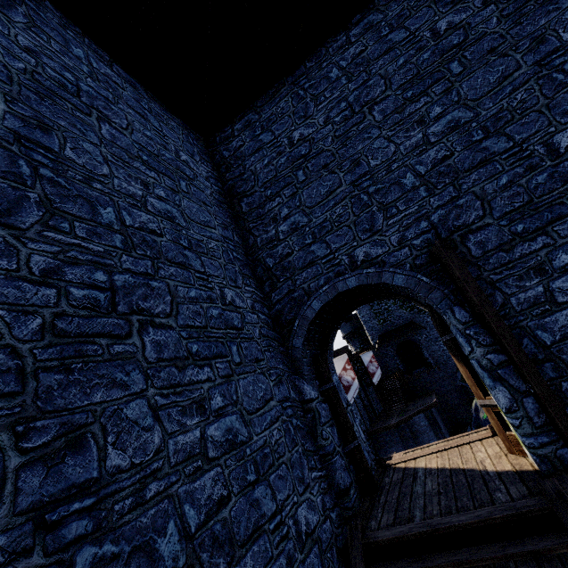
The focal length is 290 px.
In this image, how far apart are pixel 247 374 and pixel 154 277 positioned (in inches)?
78.7

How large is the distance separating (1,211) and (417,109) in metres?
6.69

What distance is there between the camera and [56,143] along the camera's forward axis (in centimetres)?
342

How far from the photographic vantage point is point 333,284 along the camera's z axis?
5.74 metres

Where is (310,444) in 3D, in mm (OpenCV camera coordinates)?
(465, 2829, 5024)

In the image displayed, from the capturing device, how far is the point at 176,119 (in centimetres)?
711

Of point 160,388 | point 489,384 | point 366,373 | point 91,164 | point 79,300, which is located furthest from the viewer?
point 366,373

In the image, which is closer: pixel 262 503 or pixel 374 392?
pixel 262 503

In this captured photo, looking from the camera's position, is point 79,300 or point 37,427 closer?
point 37,427

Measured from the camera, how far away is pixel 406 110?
580 cm

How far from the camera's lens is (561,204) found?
4.41 metres

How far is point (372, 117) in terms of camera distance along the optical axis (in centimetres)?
611

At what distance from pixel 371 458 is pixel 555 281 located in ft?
16.8

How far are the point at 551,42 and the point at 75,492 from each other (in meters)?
8.70

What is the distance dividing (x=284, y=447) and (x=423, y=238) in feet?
14.0

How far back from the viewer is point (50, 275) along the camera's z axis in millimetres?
2598

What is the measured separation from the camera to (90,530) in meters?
1.98

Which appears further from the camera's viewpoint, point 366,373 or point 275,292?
point 366,373

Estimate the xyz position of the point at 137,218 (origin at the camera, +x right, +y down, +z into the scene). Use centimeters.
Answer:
(-207, -92, 402)

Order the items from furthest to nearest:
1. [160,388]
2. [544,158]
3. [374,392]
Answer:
[374,392]
[544,158]
[160,388]

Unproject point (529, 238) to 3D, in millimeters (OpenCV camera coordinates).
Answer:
(3855, -715, 4505)

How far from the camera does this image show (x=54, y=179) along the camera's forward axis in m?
3.15

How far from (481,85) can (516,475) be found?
6.50m
